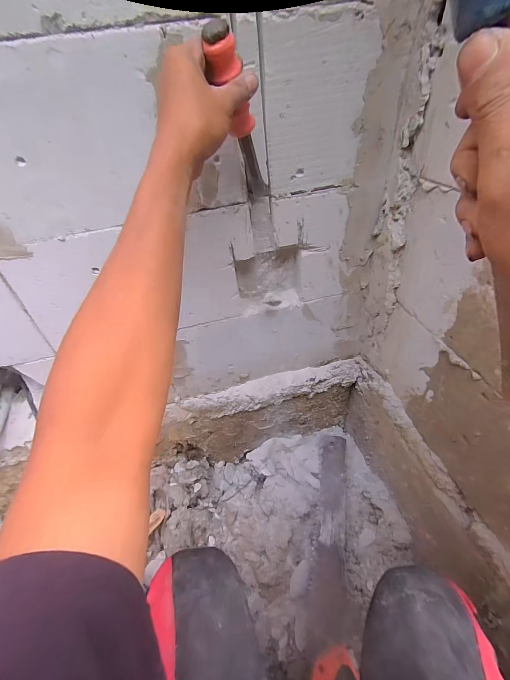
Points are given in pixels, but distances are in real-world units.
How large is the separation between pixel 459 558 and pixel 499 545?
100 mm

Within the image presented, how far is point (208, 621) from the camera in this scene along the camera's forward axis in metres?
0.358

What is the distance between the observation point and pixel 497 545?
0.423 meters

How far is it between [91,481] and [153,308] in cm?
12.2

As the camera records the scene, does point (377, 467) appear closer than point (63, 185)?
No

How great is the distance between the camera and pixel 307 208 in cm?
49.6

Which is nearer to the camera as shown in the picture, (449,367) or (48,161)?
(48,161)

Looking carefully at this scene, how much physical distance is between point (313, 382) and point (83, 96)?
624mm

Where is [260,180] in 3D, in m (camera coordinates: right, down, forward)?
(0.007, -0.222, 0.429)

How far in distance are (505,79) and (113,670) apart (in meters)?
0.304

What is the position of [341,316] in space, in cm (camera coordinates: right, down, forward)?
(18.1, -4.9, 64.8)

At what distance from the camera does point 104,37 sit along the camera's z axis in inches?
13.02

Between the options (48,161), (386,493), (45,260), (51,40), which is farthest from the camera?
(386,493)

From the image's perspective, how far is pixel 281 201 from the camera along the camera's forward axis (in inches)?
18.94

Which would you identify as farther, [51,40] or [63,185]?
[63,185]

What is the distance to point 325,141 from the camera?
44.5 cm

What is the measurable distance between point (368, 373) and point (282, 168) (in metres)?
0.469

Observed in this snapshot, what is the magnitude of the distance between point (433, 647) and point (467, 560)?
0.656ft

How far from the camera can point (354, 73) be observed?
0.402 meters

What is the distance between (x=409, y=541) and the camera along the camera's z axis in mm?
625

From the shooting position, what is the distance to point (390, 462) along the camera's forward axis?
651mm

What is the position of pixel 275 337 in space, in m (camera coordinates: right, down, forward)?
(0.043, -0.006, 0.646)

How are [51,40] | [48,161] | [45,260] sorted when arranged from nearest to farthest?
1. [51,40]
2. [48,161]
3. [45,260]
